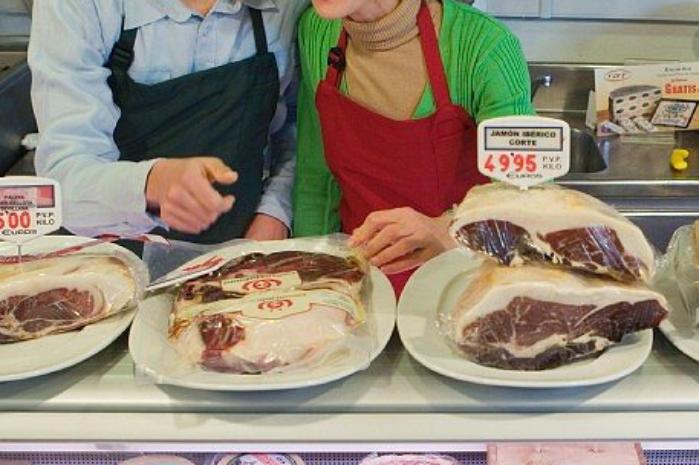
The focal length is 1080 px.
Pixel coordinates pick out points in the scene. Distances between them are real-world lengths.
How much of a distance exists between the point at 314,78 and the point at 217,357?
1381 mm

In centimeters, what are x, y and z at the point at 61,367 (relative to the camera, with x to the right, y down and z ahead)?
(-37, 17, 150)

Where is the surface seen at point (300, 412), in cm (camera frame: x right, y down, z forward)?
(-6, 23, 145)

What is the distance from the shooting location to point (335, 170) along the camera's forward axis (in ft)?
9.18

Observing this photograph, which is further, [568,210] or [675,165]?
[675,165]

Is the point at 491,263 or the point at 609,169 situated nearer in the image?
the point at 491,263

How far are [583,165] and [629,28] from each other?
89 centimetres

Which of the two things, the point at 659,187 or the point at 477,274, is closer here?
the point at 477,274

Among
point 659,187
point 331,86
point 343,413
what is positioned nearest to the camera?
point 343,413

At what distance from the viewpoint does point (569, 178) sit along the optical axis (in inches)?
144

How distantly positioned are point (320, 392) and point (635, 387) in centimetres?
42

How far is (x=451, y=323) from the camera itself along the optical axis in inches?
58.3

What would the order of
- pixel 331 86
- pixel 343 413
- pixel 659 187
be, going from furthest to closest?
pixel 659 187
pixel 331 86
pixel 343 413

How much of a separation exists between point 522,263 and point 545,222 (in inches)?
2.6

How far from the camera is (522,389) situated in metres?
1.44

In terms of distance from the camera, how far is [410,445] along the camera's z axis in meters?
1.47

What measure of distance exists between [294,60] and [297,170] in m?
0.29

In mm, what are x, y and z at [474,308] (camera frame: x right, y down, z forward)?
(171, 102, 1457)

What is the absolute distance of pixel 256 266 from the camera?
165cm

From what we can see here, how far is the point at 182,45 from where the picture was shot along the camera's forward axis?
269cm

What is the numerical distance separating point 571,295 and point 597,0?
3249 millimetres

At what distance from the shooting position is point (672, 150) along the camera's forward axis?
156 inches

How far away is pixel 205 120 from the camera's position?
275 centimetres
